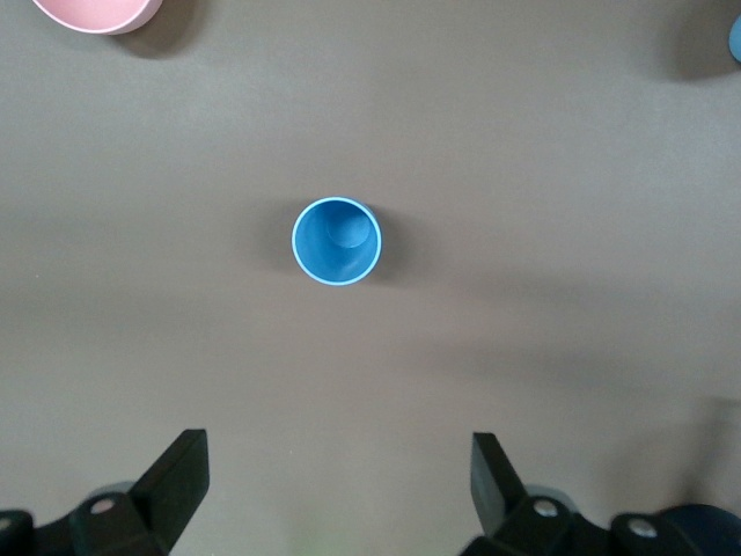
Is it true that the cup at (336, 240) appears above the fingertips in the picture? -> yes
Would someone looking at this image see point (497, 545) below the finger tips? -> yes
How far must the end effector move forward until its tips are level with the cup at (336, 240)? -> about 34.1 cm
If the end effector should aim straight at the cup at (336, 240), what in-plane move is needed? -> 2.7 cm to the left, then 6.4 cm up
